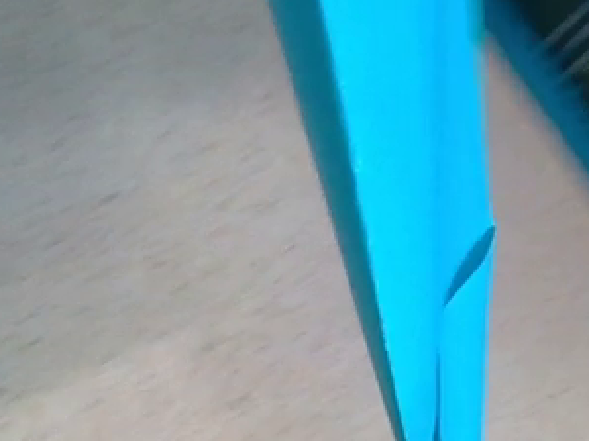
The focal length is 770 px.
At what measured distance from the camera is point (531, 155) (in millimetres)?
624

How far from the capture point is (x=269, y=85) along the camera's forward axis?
52.8 cm

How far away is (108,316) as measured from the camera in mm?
391

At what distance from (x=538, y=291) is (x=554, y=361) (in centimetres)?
5.6

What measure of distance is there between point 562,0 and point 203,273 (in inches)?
19.09

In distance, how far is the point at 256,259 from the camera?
1.468ft

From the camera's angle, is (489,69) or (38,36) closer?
(38,36)

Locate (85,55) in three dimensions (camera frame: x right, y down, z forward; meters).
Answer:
(-0.117, -0.094, 0.471)

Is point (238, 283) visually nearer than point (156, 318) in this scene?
No

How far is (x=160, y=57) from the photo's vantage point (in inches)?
19.54

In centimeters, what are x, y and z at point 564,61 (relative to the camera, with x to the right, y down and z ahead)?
(26.5, -15.7, 73.0)

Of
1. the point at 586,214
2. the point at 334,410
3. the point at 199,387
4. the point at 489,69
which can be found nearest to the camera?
the point at 199,387

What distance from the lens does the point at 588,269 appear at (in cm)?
58.0

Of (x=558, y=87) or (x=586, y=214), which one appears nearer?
(x=586, y=214)

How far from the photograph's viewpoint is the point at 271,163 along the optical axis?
49.1cm

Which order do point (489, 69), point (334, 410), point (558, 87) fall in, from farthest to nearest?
point (558, 87) → point (489, 69) → point (334, 410)

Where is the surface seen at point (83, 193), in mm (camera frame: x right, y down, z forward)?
(-107, -13, 422)

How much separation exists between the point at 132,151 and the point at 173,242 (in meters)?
0.06

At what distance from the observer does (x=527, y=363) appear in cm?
49.7

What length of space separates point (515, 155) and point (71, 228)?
36.0cm

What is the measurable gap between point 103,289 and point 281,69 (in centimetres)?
21.6

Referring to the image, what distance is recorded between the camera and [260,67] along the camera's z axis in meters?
0.53

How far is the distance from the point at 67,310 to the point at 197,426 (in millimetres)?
83
